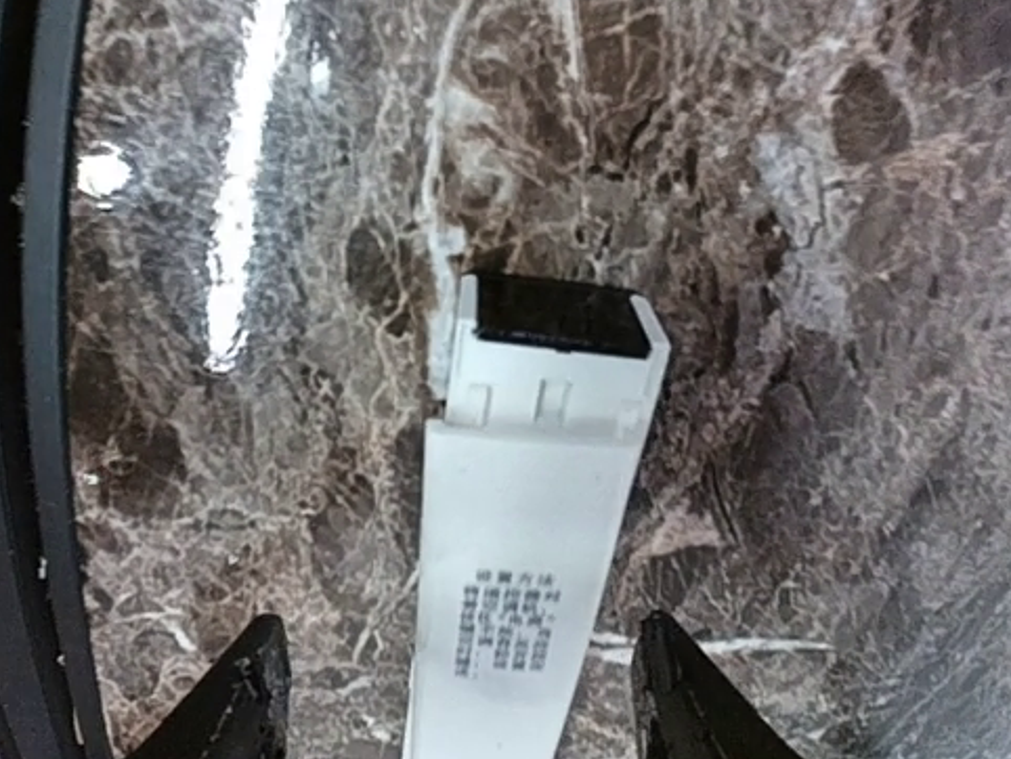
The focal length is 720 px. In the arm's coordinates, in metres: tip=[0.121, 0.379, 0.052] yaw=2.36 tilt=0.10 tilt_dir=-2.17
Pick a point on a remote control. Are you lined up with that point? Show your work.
Remote control: pixel (531, 493)
Spot straight below the gripper: (462, 603)
Error right in the picture ≈ 0.010 m
Error up in the picture ≈ 0.021 m
Picture right, in the arm's axes = (cos(yaw), sin(yaw)) = (cos(2.36), sin(2.36)) = (-0.710, 0.704)
Picture up, in the arm's axes = (-sin(yaw), cos(yaw)) = (-0.704, -0.710)
Move = error right · picture right + error up · picture up = 0.010 · (-0.710, 0.704) + 0.021 · (-0.704, -0.710) = (-0.022, -0.008) m
Goal = tip + move = (0.121, 0.379) + (-0.022, -0.008) = (0.099, 0.371) m
Length of the move = √((-0.022)² + (-0.008)²) = 0.023 m
Lined up (within 0.02 m)? 0.023 ≥ 0.02, so no
